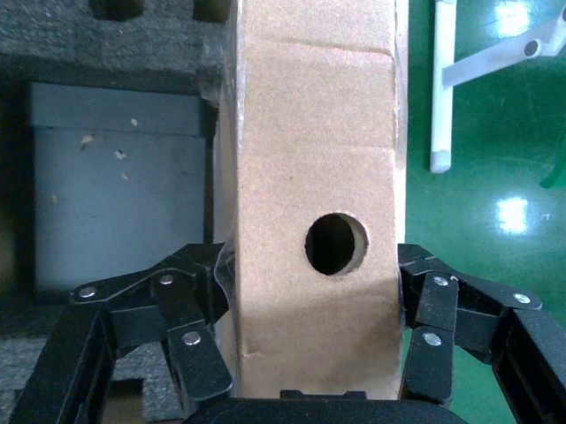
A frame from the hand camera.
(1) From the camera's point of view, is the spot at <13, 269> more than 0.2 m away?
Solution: Yes
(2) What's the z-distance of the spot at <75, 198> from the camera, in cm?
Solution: I'd estimate 40.1 cm.
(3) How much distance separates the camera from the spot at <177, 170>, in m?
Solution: Estimated at 0.424 m.
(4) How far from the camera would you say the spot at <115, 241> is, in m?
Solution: About 0.417 m from the camera.
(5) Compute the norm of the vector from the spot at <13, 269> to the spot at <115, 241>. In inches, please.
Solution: 4.1 in or so.
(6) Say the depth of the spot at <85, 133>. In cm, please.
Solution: Estimated at 39.4 cm.
